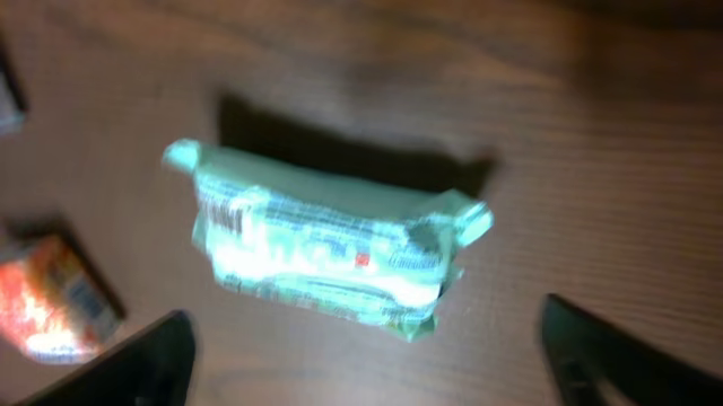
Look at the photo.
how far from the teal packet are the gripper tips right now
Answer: Measured from the fingertips, the teal packet is 4.7 cm away.
